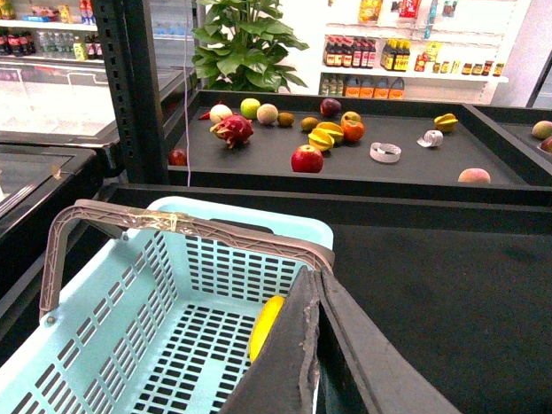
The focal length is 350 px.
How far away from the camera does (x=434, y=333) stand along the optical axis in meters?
0.624

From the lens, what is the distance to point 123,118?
78.3 cm

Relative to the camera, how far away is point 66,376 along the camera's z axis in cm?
38.6

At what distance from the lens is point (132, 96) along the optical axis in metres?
0.769

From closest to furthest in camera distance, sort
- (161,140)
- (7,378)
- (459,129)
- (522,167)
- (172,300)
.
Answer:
(7,378), (172,300), (161,140), (522,167), (459,129)

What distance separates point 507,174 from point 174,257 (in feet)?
3.647

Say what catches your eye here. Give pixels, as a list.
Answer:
- mango (264, 325)

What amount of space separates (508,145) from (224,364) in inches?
47.93

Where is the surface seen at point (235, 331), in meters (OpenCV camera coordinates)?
(-0.069, 0.210, 0.595)

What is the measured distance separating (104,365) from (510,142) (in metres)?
1.361

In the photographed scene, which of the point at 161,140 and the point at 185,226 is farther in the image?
the point at 161,140

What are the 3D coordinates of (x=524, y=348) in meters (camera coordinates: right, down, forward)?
(0.430, 0.245, 0.605)

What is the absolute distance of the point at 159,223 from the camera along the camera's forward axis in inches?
13.01

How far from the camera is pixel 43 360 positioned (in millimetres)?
356

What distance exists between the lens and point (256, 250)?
12.46 inches

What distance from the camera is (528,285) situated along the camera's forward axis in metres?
0.729

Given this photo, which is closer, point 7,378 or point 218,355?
point 7,378

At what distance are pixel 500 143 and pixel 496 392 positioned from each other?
1.017 metres
